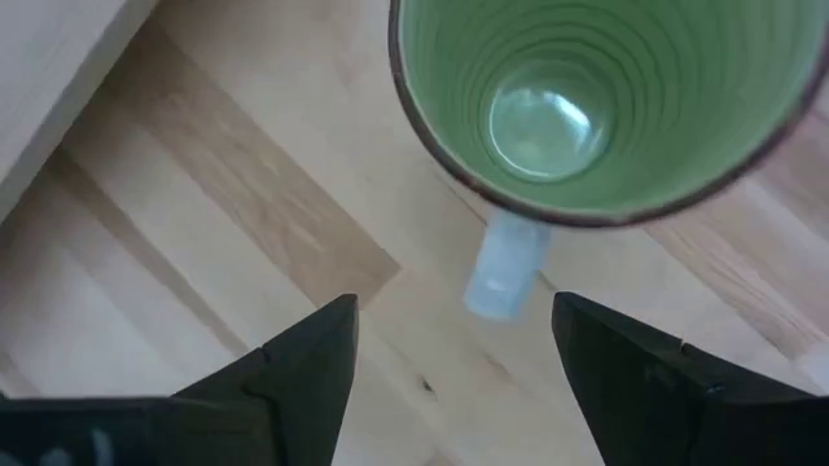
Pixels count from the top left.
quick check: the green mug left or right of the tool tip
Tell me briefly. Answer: Right, judging by the image.
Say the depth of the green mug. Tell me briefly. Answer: 177 millimeters.
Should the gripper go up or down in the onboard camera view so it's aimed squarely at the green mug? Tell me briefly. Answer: In the picture, up.
